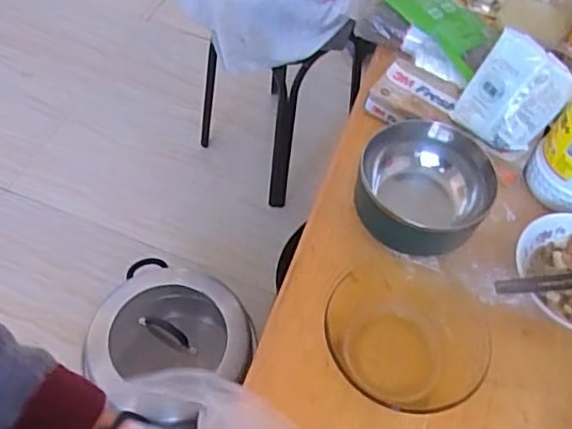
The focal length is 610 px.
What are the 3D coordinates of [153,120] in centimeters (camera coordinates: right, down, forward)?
(-41.0, -29.2, 185.8)

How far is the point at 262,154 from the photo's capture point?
1768mm

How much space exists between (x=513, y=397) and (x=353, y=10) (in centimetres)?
76.2

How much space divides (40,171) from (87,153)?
0.471ft

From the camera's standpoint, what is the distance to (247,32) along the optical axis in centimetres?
119.3

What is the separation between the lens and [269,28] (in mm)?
1167

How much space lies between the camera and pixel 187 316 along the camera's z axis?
1438mm

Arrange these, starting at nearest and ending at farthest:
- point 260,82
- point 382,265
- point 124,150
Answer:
point 382,265 → point 124,150 → point 260,82

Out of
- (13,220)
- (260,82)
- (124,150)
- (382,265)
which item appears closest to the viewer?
(382,265)

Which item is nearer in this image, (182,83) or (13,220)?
(13,220)

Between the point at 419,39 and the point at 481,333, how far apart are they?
0.451m

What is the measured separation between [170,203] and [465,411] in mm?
1203

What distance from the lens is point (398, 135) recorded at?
0.770 m

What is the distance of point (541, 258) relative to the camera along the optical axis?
2.460ft

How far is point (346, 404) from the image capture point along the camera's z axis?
25.75 inches

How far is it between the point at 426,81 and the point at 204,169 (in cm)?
99.7

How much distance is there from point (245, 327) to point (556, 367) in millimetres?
775

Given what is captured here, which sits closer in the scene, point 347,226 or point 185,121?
point 347,226

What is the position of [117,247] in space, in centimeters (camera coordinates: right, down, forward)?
(-45.1, 8.8, 160.7)

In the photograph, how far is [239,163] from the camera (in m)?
1.775

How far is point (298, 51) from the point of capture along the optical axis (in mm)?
1234

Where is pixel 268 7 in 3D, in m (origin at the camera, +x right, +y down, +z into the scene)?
(-0.032, -0.384, 1.129)

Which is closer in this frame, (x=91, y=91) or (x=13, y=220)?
(x=13, y=220)
